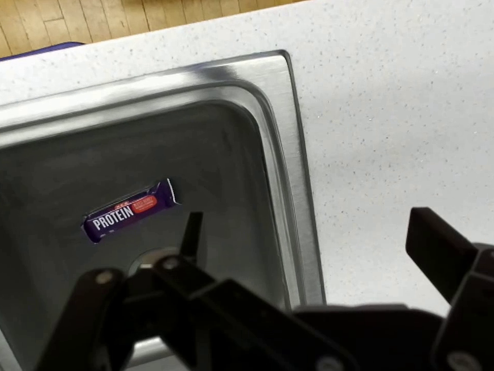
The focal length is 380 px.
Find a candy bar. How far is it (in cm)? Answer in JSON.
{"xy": [129, 211], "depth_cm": 56.4}
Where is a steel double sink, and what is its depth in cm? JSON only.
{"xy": [297, 205], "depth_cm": 47.7}
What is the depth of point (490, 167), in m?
0.510
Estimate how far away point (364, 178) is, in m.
0.480
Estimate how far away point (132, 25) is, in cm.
106.7
